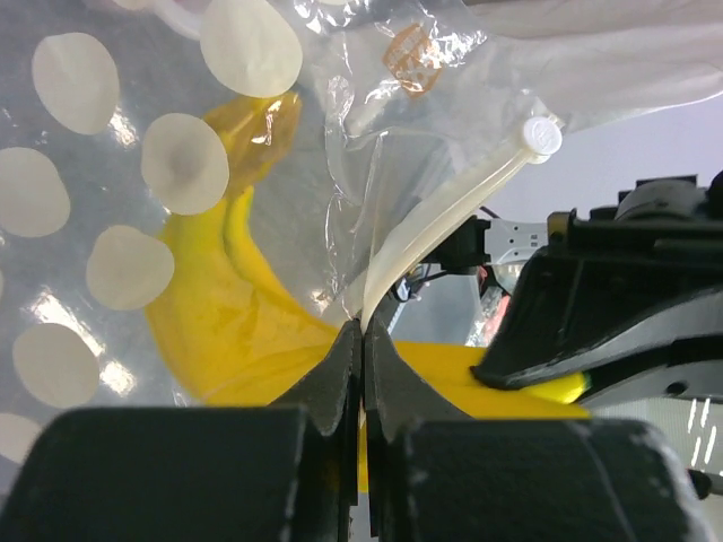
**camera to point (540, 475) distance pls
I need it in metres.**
0.031m.

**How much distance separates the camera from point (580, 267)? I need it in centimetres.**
19.3cm.

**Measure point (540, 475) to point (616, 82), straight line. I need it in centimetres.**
43.6cm.

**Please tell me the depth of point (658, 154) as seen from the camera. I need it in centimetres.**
69.8cm.

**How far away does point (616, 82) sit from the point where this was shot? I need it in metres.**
0.375m.

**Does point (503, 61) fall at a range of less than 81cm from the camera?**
Yes.

